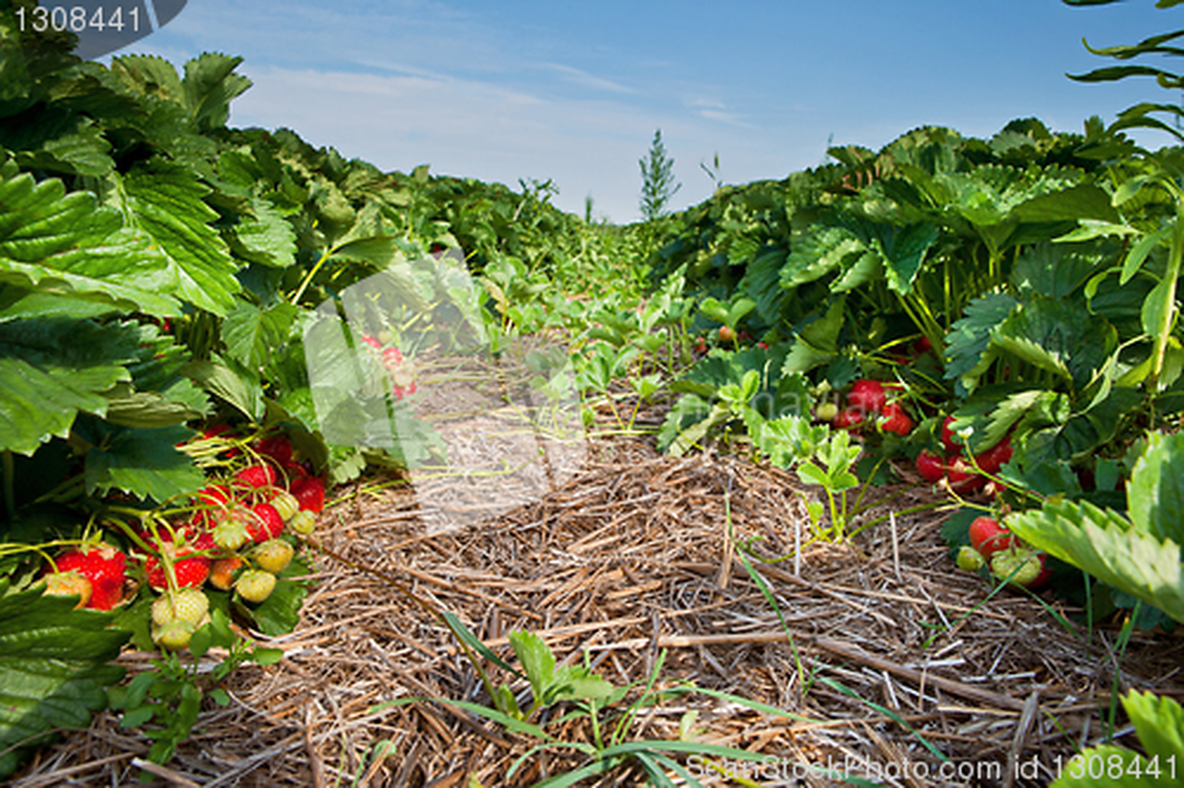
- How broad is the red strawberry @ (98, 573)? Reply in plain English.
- 3.4 centimeters
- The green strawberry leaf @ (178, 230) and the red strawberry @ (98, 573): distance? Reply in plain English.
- Somewhere around 17.7 centimeters.
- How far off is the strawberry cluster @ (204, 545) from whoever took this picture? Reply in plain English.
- Depth: 43.7 centimeters.
